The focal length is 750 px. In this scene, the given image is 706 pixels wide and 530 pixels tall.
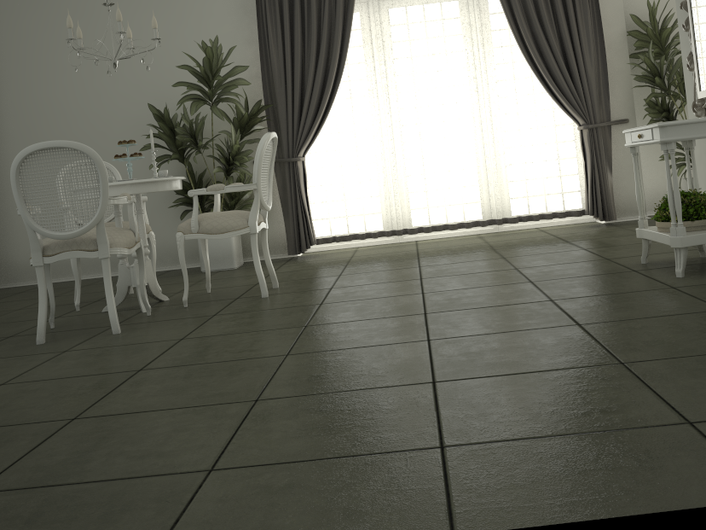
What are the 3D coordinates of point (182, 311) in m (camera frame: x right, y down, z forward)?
(-1.04, 0.27, 4.73)

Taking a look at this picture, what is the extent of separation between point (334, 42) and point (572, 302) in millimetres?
4201

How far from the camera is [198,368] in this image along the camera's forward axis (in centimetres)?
314

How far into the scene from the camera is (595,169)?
6771mm

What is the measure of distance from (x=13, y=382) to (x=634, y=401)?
2497mm

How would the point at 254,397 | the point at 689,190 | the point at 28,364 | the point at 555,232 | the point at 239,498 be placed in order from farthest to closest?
1. the point at 555,232
2. the point at 689,190
3. the point at 28,364
4. the point at 254,397
5. the point at 239,498

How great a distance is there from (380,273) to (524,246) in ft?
4.46

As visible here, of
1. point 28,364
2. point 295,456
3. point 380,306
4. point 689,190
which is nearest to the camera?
point 295,456

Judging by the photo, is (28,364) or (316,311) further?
(316,311)

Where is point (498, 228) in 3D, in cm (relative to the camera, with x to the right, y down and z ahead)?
(145, -36, 749)

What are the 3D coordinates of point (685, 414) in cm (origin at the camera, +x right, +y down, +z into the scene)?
(85, 38, 195)

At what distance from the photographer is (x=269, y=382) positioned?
2776 millimetres

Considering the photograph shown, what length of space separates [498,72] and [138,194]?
3694 millimetres

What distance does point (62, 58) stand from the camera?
7352 mm

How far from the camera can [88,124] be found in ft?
24.3

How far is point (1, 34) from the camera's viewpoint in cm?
737

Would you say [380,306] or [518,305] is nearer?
[518,305]

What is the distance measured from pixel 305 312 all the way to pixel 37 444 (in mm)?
1902

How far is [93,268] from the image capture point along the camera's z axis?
24.9 ft

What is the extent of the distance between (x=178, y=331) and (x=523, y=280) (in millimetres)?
1933

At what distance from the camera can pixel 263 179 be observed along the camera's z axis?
4945mm

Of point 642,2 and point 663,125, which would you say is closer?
point 663,125

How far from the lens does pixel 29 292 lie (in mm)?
6939
